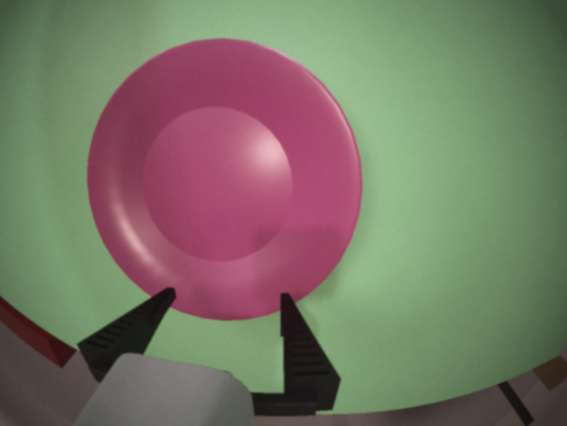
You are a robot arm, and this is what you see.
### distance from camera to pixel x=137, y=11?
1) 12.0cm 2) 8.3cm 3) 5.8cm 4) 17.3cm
1

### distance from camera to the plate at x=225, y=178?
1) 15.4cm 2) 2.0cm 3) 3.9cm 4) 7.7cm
1

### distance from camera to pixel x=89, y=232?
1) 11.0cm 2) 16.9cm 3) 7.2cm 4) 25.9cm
2

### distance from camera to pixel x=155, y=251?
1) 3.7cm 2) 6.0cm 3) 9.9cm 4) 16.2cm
4

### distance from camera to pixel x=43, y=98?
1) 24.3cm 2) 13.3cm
2

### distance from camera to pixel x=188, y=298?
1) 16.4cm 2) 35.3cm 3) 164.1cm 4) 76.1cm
1

